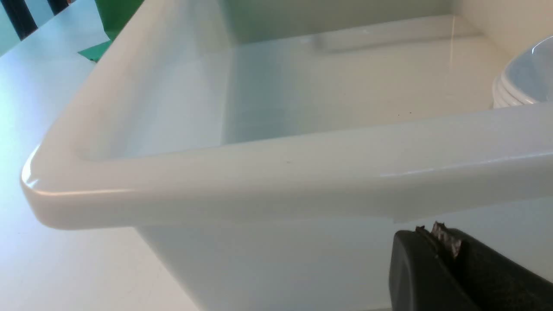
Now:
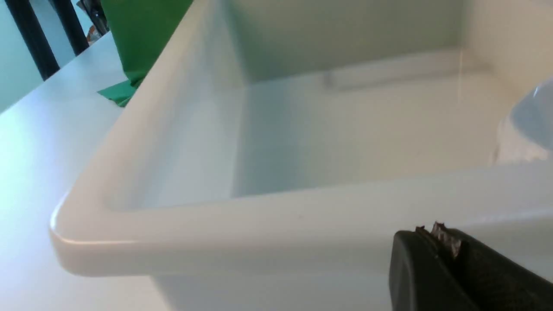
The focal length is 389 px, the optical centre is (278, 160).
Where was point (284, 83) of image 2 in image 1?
[273, 44]
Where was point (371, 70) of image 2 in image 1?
[362, 32]
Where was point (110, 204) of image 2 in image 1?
[87, 155]
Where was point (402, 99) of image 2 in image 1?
[394, 62]
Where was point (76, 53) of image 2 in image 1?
[55, 13]
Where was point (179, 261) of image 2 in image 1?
[161, 213]
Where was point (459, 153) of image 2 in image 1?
[450, 116]
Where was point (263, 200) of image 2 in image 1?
[252, 150]
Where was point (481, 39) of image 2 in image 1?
[475, 1]
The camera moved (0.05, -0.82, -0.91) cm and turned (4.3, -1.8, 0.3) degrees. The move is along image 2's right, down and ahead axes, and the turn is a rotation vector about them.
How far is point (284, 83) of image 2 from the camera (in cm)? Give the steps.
Same point in image 1: (273, 44)
Lens distortion: small
Without the rotation = (273, 44) rotated by (-4.3, 1.8, -0.3) degrees = (285, 75)
Shift in y = 75 − 83 = -8 px, too small to triangulate
Estimated depth ≈ 60.3 cm
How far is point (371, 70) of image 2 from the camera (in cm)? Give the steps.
Same point in image 1: (362, 32)
Lens distortion: small
Without the rotation = (362, 32) rotated by (-4.3, 1.8, -0.3) degrees = (372, 62)
Shift in y = 62 − 70 = -8 px, too small to triangulate
Estimated depth ≈ 59.3 cm
